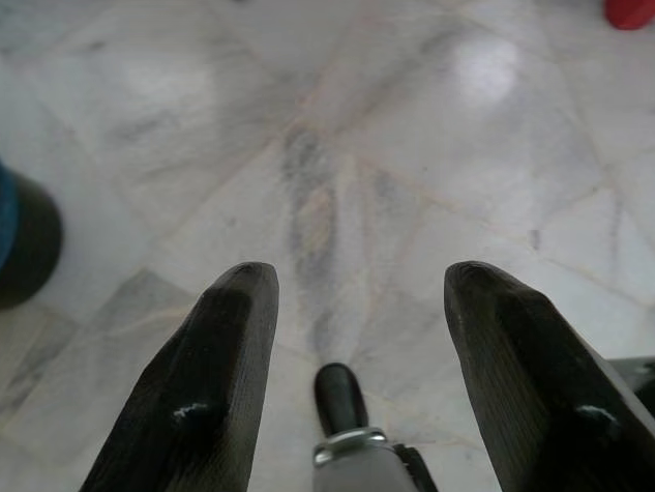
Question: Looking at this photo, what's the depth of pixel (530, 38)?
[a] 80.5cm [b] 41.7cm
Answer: [a] 80.5cm

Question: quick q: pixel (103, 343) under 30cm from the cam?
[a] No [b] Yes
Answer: [a] No

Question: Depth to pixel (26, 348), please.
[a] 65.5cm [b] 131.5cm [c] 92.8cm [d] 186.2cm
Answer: [a] 65.5cm

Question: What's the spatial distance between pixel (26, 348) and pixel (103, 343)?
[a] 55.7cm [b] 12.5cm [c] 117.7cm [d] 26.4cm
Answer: [b] 12.5cm

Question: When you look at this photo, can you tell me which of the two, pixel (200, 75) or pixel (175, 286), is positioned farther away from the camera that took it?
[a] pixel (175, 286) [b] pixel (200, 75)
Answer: [b] pixel (200, 75)

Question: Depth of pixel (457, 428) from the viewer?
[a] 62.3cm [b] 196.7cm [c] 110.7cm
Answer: [a] 62.3cm

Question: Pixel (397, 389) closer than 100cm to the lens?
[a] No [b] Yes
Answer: [b] Yes

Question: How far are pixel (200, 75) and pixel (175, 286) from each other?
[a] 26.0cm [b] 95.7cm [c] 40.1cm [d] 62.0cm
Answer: [c] 40.1cm

